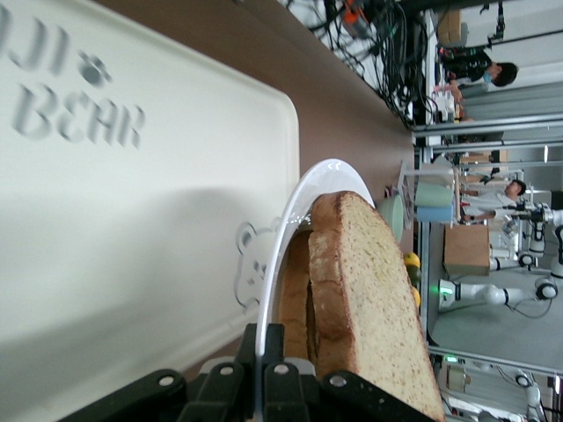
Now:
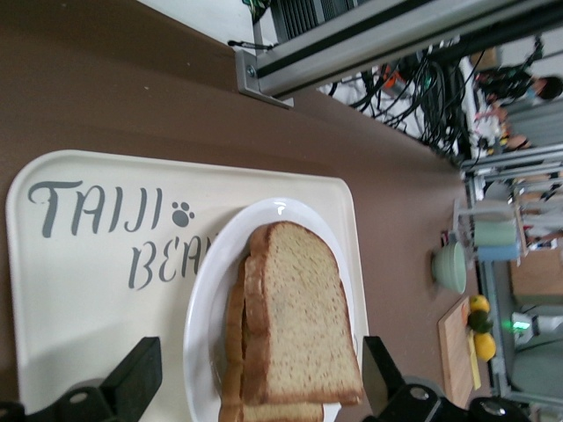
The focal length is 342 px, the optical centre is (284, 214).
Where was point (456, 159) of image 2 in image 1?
[410, 121]
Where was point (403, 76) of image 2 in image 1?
[366, 15]
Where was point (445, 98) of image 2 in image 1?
[406, 52]
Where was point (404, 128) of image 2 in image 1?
[362, 74]
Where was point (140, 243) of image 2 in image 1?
[32, 84]
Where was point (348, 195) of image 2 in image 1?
[294, 116]
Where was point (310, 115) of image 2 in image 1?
[262, 19]
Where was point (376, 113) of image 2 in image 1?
[335, 47]
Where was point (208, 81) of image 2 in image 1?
out of view
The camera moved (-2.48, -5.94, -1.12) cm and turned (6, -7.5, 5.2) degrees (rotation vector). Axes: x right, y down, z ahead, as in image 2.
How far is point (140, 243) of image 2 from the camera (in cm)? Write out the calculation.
Same point in image 1: (32, 84)
Lens distortion: small
With the camera's turn undone = (32, 84) rotated by (-6, 7.5, -5.2) degrees = (93, 151)
Shift in y = 151 - 243 = -92 px
Pixels from centre = 151 - 214 = -63 px
Depth = (focal length * move down - pixels from centre * move ahead) / shift = (342 * (-5.94) - (-63) * (-1.12)) / (-92) = (-2031.48 - 70.56) / (-92) = -2102.04 / (-92) = 22.8 cm
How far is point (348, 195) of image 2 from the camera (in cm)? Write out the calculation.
Same point in image 1: (294, 116)
Lens distortion: small
With the camera's turn undone = (294, 116) rotated by (-6, 7.5, -5.2) degrees = (331, 150)
Shift in y = 150 - 195 = -45 px
Pixels from centre = 150 - 214 = -64 px
Depth = (focal length * move down - pixels from centre * move ahead) / shift = (342 * (-5.94) - (-64) * (-1.12)) / (-45) = (-2031.48 - 71.68) / (-45) = -2103.16 / (-45) = 46.7 cm
